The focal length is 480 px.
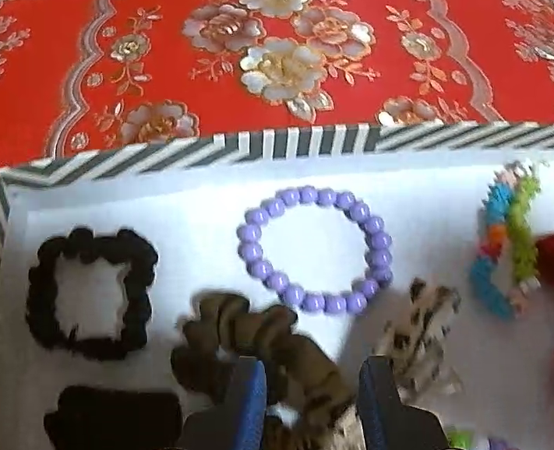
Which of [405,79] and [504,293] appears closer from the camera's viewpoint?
[504,293]

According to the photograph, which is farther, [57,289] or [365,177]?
[365,177]

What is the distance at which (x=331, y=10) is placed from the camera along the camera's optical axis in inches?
12.95

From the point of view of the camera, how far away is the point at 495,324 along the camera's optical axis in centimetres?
20.5

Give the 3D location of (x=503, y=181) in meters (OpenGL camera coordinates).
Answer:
(0.126, 0.025, -0.246)

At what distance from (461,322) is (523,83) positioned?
0.203m

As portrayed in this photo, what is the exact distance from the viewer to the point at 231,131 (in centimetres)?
26.1

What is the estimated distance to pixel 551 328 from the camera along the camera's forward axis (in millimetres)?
205

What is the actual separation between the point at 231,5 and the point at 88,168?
0.187m

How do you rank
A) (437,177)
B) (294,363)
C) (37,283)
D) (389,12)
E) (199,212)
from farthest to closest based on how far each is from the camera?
1. (389,12)
2. (437,177)
3. (199,212)
4. (37,283)
5. (294,363)

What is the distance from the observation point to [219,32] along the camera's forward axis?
1.008 feet

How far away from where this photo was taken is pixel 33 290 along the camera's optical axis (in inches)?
7.67

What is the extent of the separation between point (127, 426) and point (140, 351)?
0.138ft

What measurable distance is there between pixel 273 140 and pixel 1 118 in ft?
0.594

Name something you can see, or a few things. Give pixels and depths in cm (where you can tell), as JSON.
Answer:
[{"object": "purple bead bracelet", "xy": [314, 259]}, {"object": "brown striped scrunchie", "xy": [252, 339], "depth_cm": 16.4}, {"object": "cream leopard-print bow", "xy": [419, 339], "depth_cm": 16.4}, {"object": "desk", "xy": [18, 53], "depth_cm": 29.4}, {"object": "multicoloured bead bracelet", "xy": [506, 238]}, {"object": "black scrunchie", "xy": [92, 293], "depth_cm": 20.3}]

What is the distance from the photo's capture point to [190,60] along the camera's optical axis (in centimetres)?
29.1

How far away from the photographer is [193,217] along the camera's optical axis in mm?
225

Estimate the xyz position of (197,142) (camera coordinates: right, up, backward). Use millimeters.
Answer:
(-35, 36, -207)
